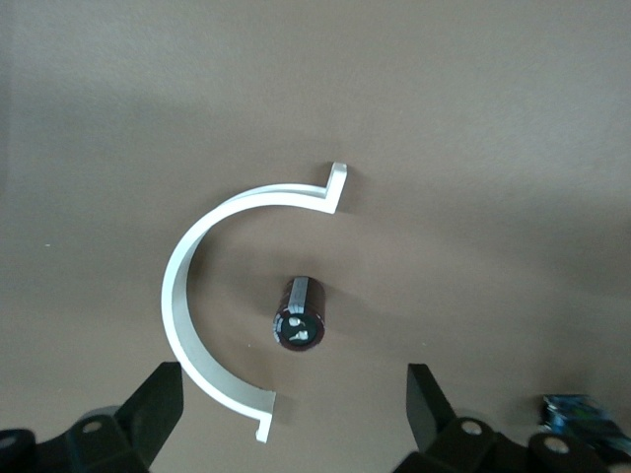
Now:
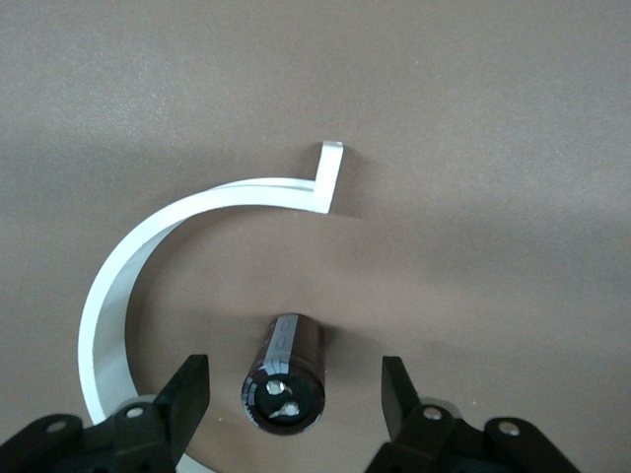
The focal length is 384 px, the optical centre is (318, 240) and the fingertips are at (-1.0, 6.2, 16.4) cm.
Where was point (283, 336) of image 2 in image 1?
[299, 290]
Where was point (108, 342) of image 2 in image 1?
[178, 289]
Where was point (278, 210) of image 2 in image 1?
[298, 206]
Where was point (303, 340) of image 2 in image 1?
[312, 294]
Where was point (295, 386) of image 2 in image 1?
[307, 321]
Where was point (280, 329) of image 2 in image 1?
[296, 286]
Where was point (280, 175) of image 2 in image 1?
[301, 182]
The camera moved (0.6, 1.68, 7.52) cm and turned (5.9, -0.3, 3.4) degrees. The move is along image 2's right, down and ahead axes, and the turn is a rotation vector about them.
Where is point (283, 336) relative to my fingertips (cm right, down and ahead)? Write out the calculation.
Same point in image 1: (299, 290)
Lens distortion: small
With the camera's turn undone = (299, 290) rotated by (-5.9, 0.3, -3.4) degrees = (305, 332)
Shift in x = 305 - 283 = 22 px
Pixels from centre = 305 - 318 = -13 px
Depth = (focal length * move right - pixels from centre * move ahead) / shift = (384 * 0.6 - (-13) * 7.52) / 22 = (230.4 - (-97.76)) / 22 = 328.16 / 22 = 14.9 cm
Right of the camera = (x - centre x) * depth / focal length = (283 - 318) * 14.9 / 384 = -1.4 cm
Down from the camera = (y - centre y) * depth / focal length = (336 - 240) * 14.9 / 384 = 3.7 cm
Offset = (right, down, depth) - fingertips = (-1.4, 3.7, 14.9) - (-1.0, 6.2, 16.4) = (-0.4, -2.5, -1.5) cm
Between the fingers? no
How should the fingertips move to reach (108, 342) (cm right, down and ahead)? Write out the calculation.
Same point in image 1: (178, 289)
Lens distortion: small
With the camera's turn undone = (178, 289) rotated by (-5.9, 0.3, -3.4) degrees = (182, 338)
Shift in x = 182 - 108 = 74 px
Pixels from centre = 182 - 318 = -136 px
Depth = (focal length * move right - pixels from centre * move ahead) / shift = (384 * 0.6 - (-136) * 7.52) / 74 = (230.4 - (-1022.72)) / 74 = 1253.12 / 74 = 16.9 cm
Right of the camera = (x - centre x) * depth / focal length = (108 - 318) * 16.9 / 384 = -9.2 cm
Down from the camera = (y - centre y) * depth / focal length = (342 - 240) * 16.9 / 384 = 4.5 cm
Offset = (right, down, depth) - fingertips = (-9.2, 4.5, 16.9) - (-1.0, 6.2, 16.4) = (-8.2, -1.7, 0.5) cm
Between the fingers? no
